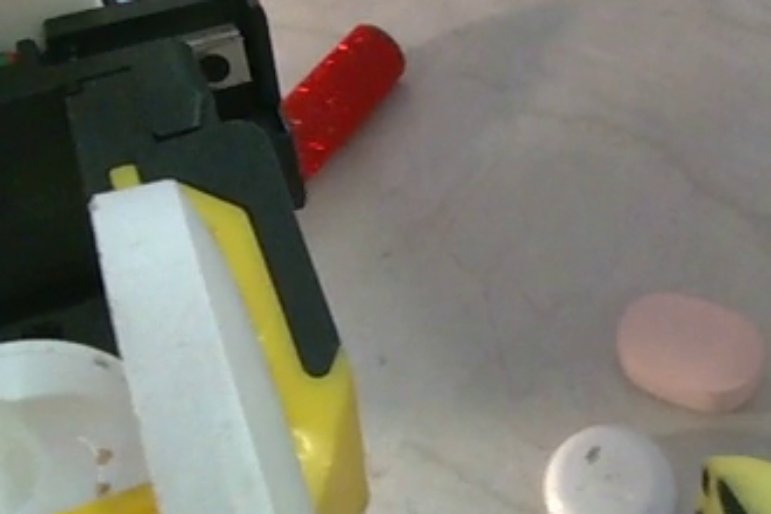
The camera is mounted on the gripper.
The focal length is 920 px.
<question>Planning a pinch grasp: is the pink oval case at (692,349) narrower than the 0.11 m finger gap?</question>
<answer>Yes.</answer>
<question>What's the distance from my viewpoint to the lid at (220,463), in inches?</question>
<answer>3 in.</answer>
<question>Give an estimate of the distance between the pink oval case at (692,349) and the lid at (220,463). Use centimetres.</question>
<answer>33 cm.</answer>
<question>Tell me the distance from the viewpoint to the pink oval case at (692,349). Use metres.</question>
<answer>0.37 m.</answer>
